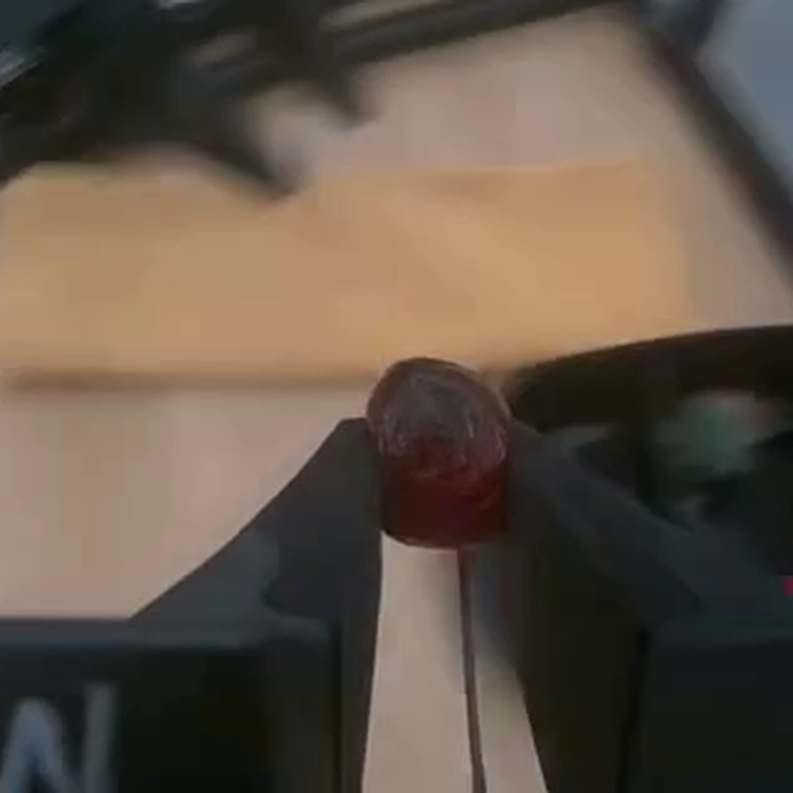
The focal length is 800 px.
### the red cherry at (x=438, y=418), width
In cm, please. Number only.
1.6

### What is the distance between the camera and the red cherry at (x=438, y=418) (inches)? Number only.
3.9

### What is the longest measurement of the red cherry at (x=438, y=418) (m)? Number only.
0.024

